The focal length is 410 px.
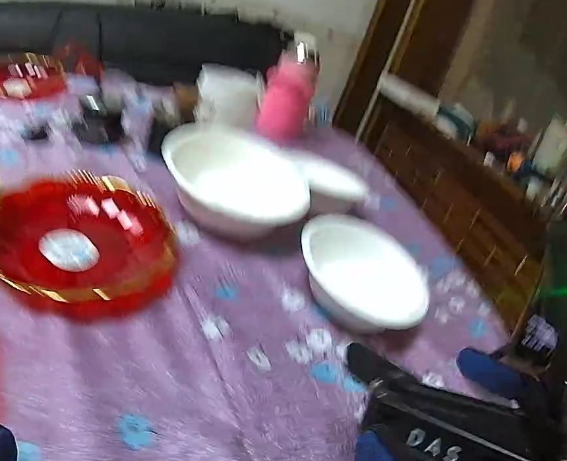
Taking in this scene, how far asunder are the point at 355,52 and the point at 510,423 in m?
2.111

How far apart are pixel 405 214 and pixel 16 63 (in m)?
0.721

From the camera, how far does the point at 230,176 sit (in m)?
0.463

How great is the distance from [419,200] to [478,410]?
49.54 inches

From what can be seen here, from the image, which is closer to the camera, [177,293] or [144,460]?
[144,460]

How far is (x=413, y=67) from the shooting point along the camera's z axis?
1.524 metres

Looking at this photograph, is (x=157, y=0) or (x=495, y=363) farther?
(x=157, y=0)

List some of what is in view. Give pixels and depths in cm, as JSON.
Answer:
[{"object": "white container", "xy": [227, 92], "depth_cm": 50.8}, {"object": "purple flowered tablecloth", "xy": [174, 392], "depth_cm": 23.2}, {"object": "pink bottle", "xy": [286, 101], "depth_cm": 66.9}]

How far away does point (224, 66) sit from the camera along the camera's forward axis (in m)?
1.527

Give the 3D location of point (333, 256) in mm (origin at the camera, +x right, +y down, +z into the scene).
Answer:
(51, 25, 404)

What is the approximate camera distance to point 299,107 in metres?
0.681

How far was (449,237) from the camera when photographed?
1.184 metres

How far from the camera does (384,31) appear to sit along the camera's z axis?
5.416 feet

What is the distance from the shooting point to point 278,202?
0.432 metres

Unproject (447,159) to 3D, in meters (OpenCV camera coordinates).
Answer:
(0.529, -0.241, 1.214)

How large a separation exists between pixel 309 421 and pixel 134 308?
0.150 meters

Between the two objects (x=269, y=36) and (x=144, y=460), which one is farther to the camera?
(x=269, y=36)

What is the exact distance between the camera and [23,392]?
18.5cm
